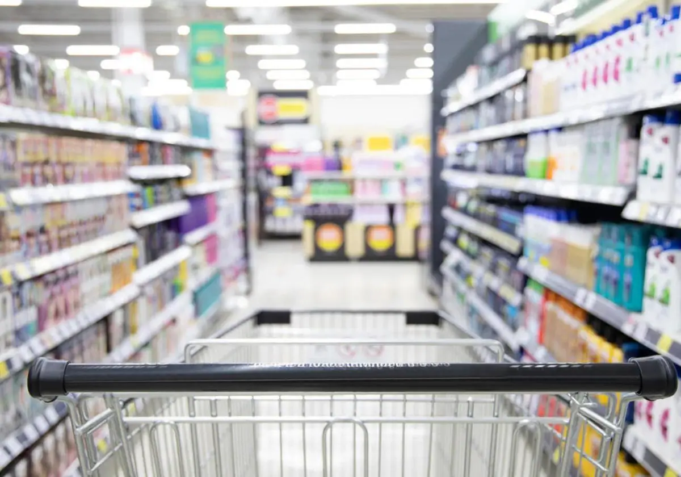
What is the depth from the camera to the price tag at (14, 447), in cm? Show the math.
Edges: (6, 437), (20, 453)
Actual span parallel to the image plane ≈ 8.4 cm
Span in the image = √((20 − 6)² + (453 − 437)²) = 21 px
Focal length ≈ 600 px
Depth = focal length × actual span ÷ span in the image = 600 × 8.4 ÷ 21 = 240.0 cm
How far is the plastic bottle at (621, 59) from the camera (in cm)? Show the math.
Edges: (621, 23), (615, 96)
Actual span parallel to the image plane ≈ 29.1 cm
Span in the image = √((621 − 615)² + (96 − 23)²) = 73 px
Depth = focal length × actual span ÷ span in the image = 600 × 29.1 ÷ 73 = 239.2 cm
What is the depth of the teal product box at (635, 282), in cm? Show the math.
Edges: (635, 245), (631, 311)
Actual span parallel to the image plane ≈ 25.0 cm
Span in the image = √((635 − 631)² + (311 − 245)²) = 66 px
Depth = focal length × actual span ÷ span in the image = 600 × 25.0 ÷ 66 = 227.3 cm
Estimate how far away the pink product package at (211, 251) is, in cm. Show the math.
Edges: (210, 235), (213, 264)
Actual span parallel to the image plane ≈ 29.7 cm
Span in the image = √((213 − 210)² + (264 − 235)²) = 29 px
Depth = focal length × actual span ÷ span in the image = 600 × 29.7 ÷ 29 = 614.5 cm
